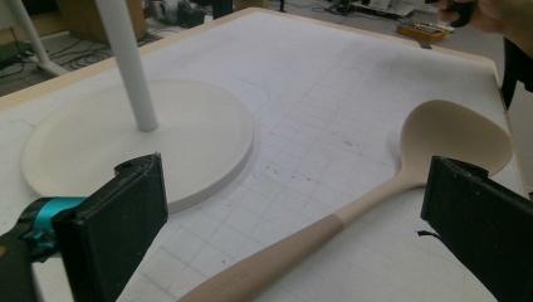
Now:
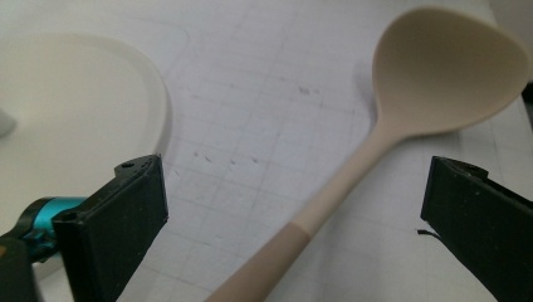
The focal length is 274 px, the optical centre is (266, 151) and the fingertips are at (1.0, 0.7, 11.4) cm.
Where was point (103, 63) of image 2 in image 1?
[214, 101]
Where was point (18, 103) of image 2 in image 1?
[160, 114]
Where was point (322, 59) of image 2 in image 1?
[364, 125]
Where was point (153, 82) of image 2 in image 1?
[246, 118]
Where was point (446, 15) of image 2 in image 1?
[454, 106]
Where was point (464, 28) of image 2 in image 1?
[467, 115]
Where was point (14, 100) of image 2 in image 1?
[158, 112]
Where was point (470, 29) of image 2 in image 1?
[471, 117]
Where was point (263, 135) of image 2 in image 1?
[316, 165]
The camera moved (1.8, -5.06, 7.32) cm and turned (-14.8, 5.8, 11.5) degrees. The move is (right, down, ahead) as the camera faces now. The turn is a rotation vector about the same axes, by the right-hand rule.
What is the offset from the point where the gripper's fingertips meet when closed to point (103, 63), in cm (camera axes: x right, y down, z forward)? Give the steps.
Same point in image 1: (214, 101)
Lens distortion: small
With the camera's turn undone = (214, 101) rotated by (14.8, -5.8, -11.5) degrees = (161, 36)
Disparity in x = 161 - 103 = 58 px
Pixels from centre = 161 - 266 = -105 px
Depth = (focal length × move right - pixels from centre × move ahead) / disparity = (274 × 1.8 - (-105) × 7.32) / 58 = (493.2 - (-768.6)) / 58 = 1261.8 / 58 = 21.8 cm
Right of the camera ≈ -13.2 cm
Down from the camera ≈ -7.0 cm
Offset = (right, down, depth) - fingertips = (-13.2, -7.0, 21.8) - (1.0, 0.7, 11.4) = (-14.2, -7.7, 10.4) cm
Between the fingers? no
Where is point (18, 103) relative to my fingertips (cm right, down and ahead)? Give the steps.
Same point in image 1: (160, 114)
Lens distortion: small
With the camera's turn undone = (160, 114) rotated by (14.8, -5.8, -11.5) degrees = (105, 63)
Disparity in x = 105 - 18 = 87 px
Pixels from centre = 105 - 266 = -161 px
Depth = (focal length × move right - pixels from centre × move ahead) / disparity = (274 × 1.8 - (-161) × 7.32) / 87 = (493.2 - (-1178.52)) / 87 = 1671.72 / 87 = 19.2 cm
Right of the camera ≈ -17.6 cm
Down from the camera ≈ -3.3 cm
Offset = (right, down, depth) - fingertips = (-17.6, -3.3, 19.2) - (1.0, 0.7, 11.4) = (-18.6, -4.0, 7.8) cm
Between the fingers? no
